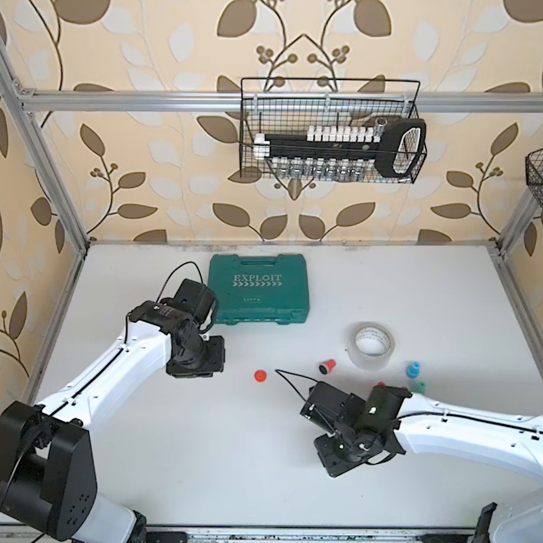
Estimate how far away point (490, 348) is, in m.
1.02
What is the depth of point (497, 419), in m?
0.50
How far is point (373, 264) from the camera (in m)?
1.17
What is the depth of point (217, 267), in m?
1.12
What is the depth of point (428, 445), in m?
0.54
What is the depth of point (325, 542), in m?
0.78
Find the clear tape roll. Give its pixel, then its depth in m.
(372, 346), 1.016 m
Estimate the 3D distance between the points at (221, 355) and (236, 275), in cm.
35.3
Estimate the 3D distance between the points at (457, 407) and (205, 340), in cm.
42.5
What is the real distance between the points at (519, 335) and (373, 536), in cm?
58.1
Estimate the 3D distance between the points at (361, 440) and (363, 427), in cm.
1.8
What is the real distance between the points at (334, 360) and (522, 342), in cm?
44.4
